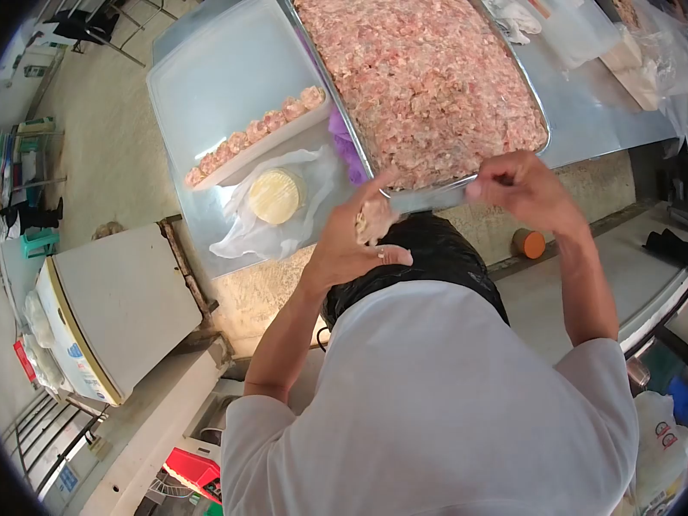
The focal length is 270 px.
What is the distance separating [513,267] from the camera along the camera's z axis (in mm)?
1125

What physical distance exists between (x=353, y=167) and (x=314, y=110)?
0.122m

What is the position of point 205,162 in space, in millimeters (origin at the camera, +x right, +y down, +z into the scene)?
(-241, -161, 389)

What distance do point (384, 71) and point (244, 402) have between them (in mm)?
497

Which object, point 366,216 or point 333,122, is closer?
point 366,216

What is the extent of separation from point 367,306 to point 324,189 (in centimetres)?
20.6

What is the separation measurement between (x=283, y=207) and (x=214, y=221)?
19.8cm

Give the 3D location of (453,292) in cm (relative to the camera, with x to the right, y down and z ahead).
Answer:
(14.5, 4.7, 32.9)

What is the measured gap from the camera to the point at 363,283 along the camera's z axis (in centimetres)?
43.2

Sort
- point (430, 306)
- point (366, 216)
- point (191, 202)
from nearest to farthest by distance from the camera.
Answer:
point (366, 216), point (430, 306), point (191, 202)

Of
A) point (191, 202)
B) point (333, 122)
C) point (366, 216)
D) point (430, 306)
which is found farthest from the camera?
point (191, 202)

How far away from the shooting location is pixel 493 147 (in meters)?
0.335

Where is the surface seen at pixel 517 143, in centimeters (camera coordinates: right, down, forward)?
(27.5, -18.2, 32.4)

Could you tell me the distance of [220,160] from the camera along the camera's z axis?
38.8 centimetres

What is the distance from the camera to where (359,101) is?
14.13 inches

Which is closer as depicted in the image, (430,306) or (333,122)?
(430,306)

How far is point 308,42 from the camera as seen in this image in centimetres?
31.4

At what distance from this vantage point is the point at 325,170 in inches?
17.18

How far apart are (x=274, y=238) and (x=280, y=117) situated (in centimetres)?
22.3

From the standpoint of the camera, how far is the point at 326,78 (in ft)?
1.088

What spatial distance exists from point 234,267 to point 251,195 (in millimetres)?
184

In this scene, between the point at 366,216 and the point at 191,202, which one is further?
the point at 191,202

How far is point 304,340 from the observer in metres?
0.364
